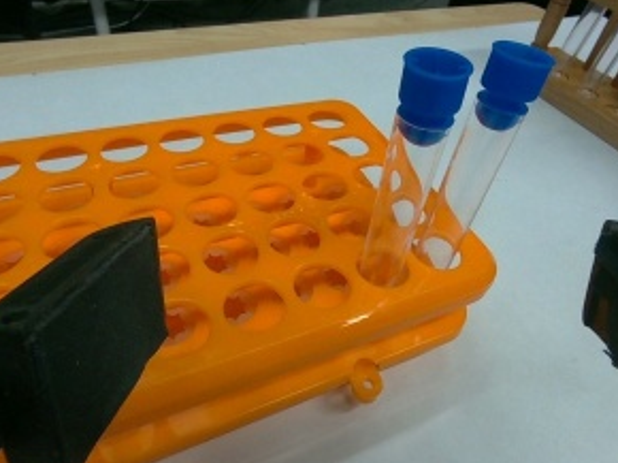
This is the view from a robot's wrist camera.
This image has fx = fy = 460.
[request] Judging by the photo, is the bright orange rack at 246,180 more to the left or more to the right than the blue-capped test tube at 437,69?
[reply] left
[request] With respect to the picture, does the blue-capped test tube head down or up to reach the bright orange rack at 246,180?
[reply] down
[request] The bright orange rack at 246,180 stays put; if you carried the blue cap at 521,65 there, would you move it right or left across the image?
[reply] left
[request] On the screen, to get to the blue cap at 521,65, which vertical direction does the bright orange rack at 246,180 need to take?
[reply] up
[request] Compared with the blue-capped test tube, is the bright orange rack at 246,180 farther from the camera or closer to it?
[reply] farther
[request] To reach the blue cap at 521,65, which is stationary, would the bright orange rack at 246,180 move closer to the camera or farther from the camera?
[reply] closer
